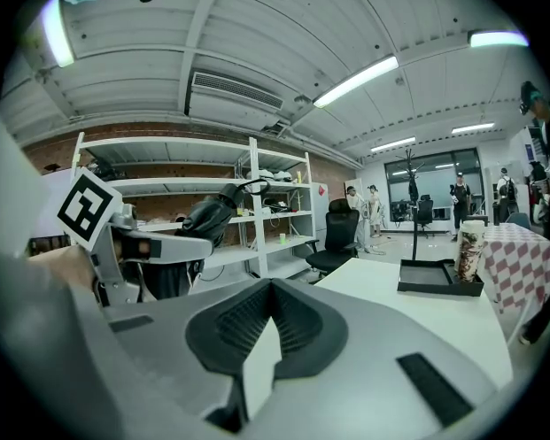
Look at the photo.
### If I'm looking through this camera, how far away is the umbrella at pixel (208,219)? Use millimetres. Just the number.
170

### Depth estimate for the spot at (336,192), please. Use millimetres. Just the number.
3668

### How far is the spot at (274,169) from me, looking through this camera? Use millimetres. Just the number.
2362

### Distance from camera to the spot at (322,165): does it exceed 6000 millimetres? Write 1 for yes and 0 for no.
0

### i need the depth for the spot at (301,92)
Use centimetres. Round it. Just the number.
144

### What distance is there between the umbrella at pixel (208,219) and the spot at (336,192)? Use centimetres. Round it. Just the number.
405

